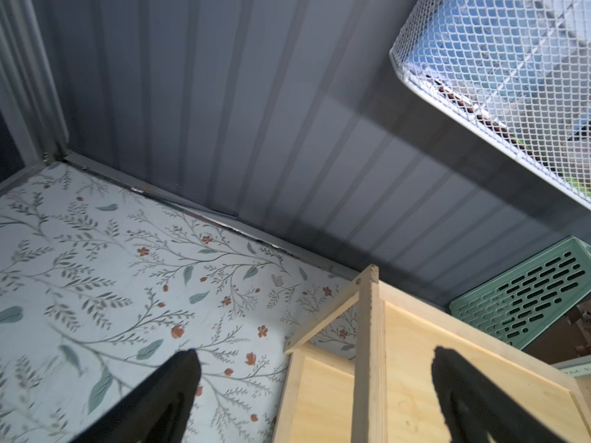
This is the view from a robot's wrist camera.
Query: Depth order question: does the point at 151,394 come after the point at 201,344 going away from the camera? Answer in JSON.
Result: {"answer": false}
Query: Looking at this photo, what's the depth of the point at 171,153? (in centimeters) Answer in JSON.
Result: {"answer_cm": 43.7}
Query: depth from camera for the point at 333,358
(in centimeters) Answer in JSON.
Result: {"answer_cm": 37.7}
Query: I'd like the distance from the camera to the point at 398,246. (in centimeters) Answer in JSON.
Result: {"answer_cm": 49.2}
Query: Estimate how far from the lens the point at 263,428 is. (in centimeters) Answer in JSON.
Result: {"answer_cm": 31.6}
